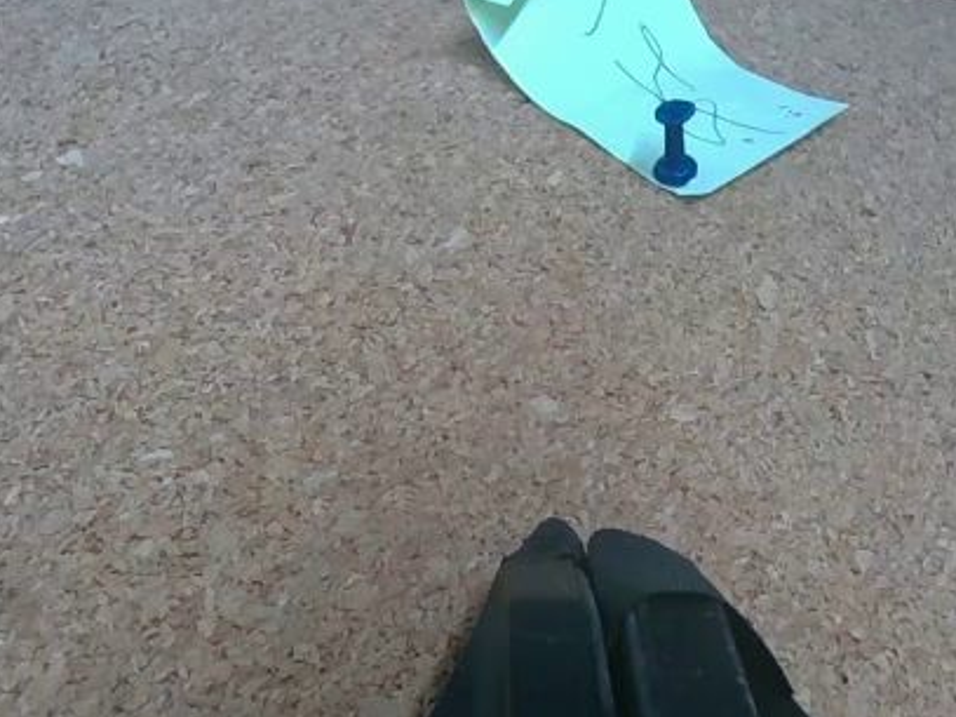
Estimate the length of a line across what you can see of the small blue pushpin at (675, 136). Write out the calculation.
Actual size ~ 1.4 cm
Opposite edges: (675, 99), (675, 186)
Size in the image = 186 - 99 = 87 px
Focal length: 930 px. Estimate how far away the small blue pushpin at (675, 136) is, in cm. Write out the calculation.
Depth = focal length * actual size / size in the image = 930 * 1.4 / 87 = 15.0 cm
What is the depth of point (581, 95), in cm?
17.3
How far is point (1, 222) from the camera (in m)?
0.130
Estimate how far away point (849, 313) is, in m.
0.144
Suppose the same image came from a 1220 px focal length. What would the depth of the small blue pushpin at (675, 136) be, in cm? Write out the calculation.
Depth = focal length * actual size / size in the image = 1220 * 1.4 / 87 = 19.6 cm
